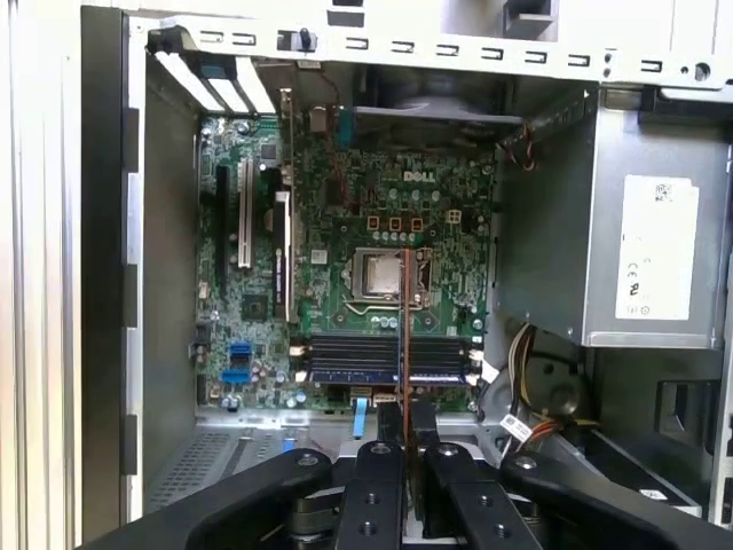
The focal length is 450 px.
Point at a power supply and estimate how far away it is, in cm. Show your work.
Position in the image: (654, 248)
Edge pixels: (611, 347), (617, 90)
Span in pixels = √((617 − 611)² + (347 − 90)²) = 257 px
True span ≈ 13.9 cm
Depth = focal length × true span ÷ span in pixels = 450 × 13.9 ÷ 257 = 24.3 cm
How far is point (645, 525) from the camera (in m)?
0.081
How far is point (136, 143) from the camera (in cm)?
22.1
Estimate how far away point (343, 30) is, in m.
0.215
